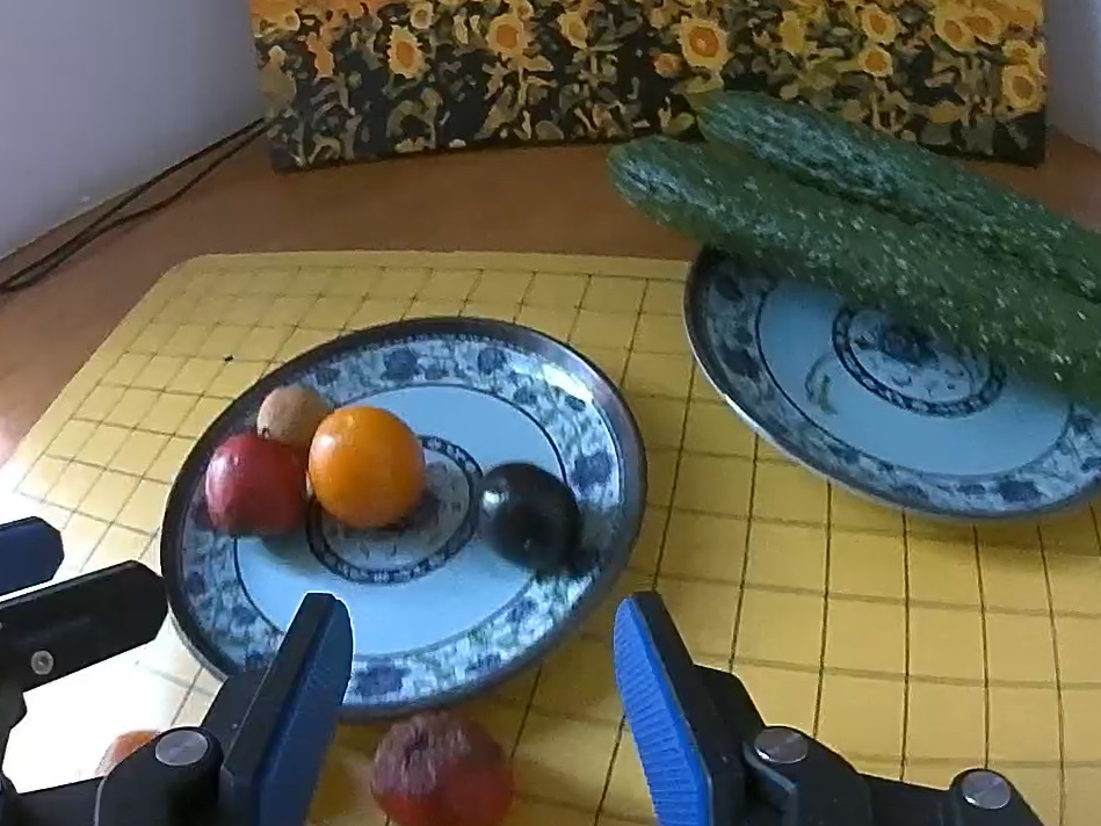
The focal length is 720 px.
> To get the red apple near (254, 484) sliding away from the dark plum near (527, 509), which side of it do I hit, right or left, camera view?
Right.
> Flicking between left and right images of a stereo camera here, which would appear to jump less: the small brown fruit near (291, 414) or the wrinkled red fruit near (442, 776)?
The small brown fruit.
